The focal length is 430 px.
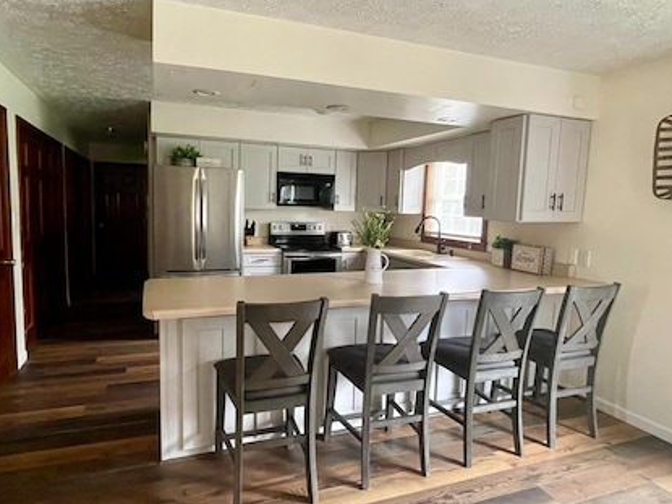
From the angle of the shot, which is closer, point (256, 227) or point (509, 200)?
point (509, 200)

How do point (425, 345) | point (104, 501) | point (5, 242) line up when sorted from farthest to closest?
point (5, 242), point (425, 345), point (104, 501)

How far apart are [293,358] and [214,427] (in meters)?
0.82

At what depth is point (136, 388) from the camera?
10.2 feet

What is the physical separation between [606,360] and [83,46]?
4.16 metres

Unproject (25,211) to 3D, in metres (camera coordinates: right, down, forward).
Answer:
(-2.66, -0.35, 3.45)

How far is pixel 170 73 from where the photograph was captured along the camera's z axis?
7.26ft

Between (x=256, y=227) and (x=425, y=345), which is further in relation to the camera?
(x=256, y=227)

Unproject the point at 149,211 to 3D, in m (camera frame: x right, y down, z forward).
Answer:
(-1.82, -0.39, 4.02)

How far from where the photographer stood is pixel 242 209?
424 cm

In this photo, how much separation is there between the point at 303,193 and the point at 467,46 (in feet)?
8.62

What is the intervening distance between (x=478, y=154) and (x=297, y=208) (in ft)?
7.26

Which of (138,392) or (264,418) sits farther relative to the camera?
(138,392)

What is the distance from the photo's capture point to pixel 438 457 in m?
2.54

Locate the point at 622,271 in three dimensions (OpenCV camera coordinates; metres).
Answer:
(1.95, 0.13, 3.14)

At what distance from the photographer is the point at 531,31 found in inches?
96.1

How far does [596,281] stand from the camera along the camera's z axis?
3.26 meters

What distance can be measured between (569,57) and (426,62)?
0.97m

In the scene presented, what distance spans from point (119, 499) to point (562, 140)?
11.7 ft

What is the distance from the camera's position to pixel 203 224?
4.05 metres

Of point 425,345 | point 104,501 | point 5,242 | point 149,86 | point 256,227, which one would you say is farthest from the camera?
point 256,227

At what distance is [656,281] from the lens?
295cm

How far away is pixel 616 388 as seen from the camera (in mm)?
3195
